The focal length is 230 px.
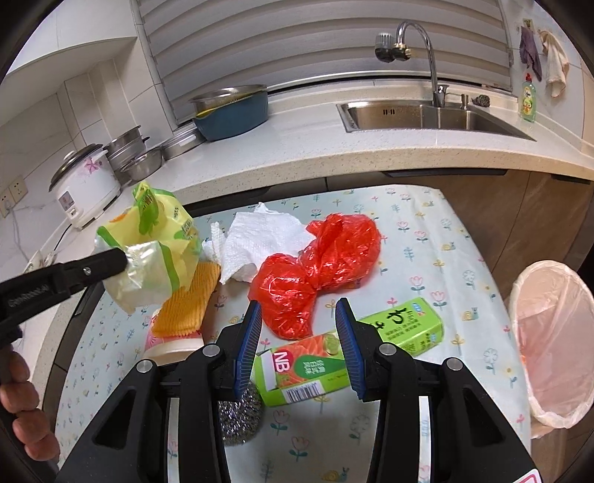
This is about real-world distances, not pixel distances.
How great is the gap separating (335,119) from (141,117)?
0.954m

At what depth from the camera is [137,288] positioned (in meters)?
0.135

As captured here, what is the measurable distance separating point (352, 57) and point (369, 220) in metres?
0.847

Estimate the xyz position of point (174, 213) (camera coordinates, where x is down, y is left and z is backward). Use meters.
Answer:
(-0.039, 0.131, -0.217)

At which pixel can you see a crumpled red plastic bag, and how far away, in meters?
[315, 268], 0.225 meters

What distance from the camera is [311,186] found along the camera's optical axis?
1.375 ft

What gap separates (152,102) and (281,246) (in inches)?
41.00

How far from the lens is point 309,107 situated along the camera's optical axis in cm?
76.5

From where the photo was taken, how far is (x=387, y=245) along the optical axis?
277 mm

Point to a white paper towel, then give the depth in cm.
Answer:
[255, 237], 31.4 cm

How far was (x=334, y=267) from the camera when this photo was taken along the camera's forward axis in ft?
0.726

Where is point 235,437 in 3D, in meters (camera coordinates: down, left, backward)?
(0.147, 0.050, -0.132)

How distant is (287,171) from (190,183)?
0.209m

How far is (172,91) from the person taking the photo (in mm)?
756

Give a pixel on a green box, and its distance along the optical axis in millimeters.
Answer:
[333,371], 164 millimeters

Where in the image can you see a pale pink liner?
(553,334)

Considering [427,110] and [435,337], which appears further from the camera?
[427,110]

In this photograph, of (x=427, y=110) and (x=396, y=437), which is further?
(x=427, y=110)

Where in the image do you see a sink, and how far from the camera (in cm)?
[427,114], 64.4 cm

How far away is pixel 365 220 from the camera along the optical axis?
22.3 cm

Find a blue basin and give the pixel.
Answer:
[234,112]

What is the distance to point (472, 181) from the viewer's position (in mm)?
360
